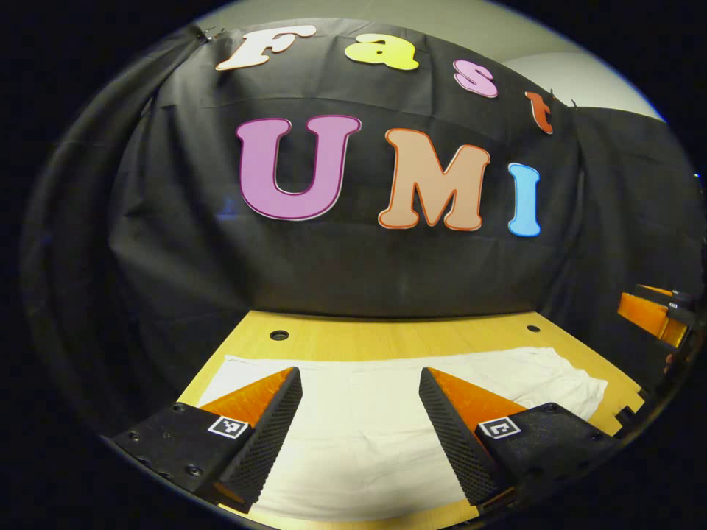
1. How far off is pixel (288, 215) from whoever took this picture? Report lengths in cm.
52.9 centimetres
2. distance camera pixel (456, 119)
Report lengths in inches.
18.8 inches
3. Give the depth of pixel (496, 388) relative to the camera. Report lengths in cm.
33.6 centimetres
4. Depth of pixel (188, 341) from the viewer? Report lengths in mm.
587 millimetres
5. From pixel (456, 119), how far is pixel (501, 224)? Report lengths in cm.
35.8 centimetres
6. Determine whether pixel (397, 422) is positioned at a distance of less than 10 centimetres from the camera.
no
